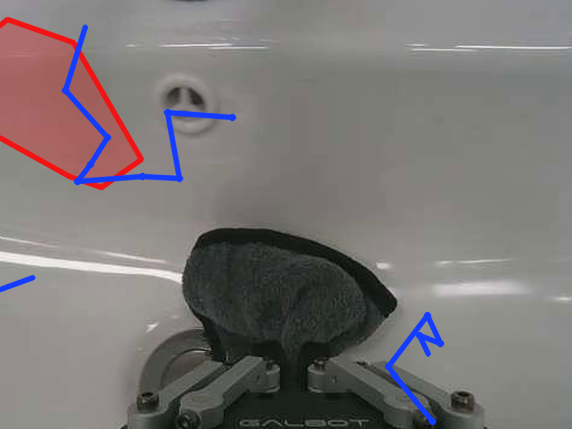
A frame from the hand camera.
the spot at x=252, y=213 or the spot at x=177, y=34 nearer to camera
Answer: spot at x=177, y=34
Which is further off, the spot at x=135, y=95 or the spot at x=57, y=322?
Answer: spot at x=57, y=322
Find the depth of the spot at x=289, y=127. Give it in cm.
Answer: 20.8
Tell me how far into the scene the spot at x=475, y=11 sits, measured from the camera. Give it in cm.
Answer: 18.5
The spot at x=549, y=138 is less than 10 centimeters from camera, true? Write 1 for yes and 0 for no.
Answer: 0
